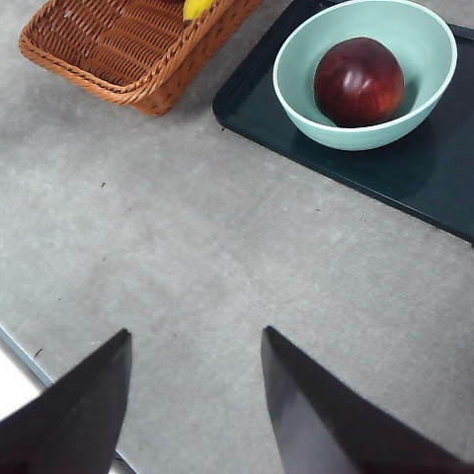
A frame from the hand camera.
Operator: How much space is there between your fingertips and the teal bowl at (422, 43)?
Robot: That's about 29.6 centimetres.
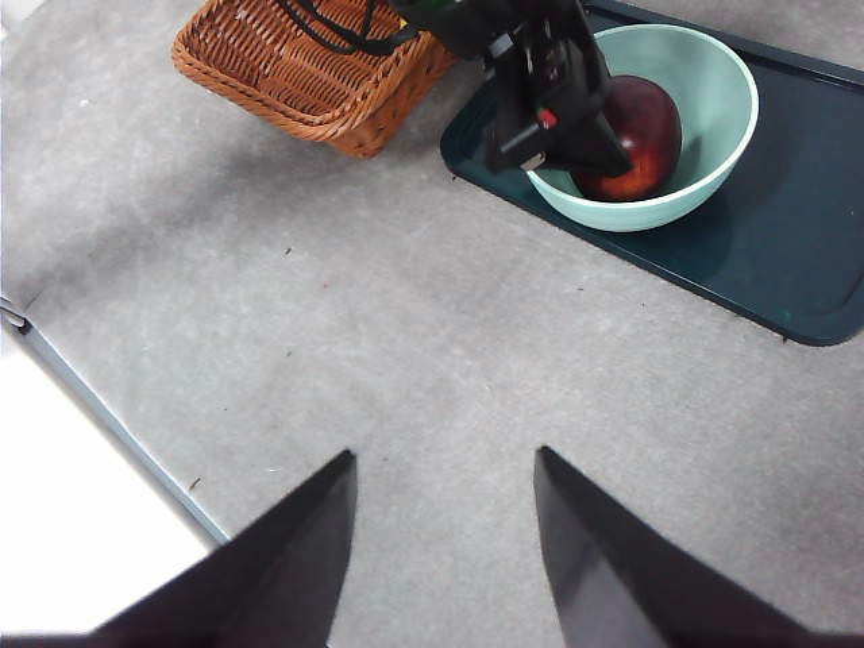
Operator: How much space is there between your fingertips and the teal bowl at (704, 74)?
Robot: That's about 29.2 centimetres.
